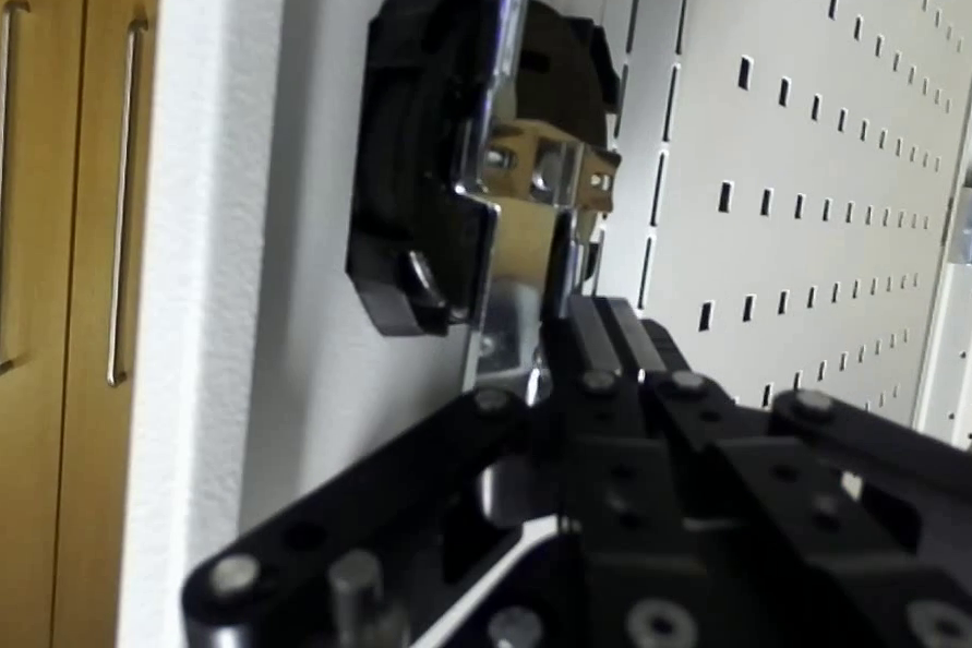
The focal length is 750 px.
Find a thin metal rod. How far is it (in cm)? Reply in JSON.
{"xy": [116, 373], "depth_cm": 140.0}
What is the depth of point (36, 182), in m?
1.380
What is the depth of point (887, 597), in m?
0.075
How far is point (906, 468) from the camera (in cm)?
10.7
